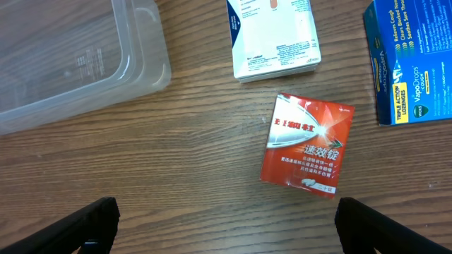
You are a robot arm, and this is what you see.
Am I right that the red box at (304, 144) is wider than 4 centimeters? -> Yes.
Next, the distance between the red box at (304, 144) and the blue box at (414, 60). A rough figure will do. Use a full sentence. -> The red box at (304, 144) and the blue box at (414, 60) sit about 11 centimeters from each other.
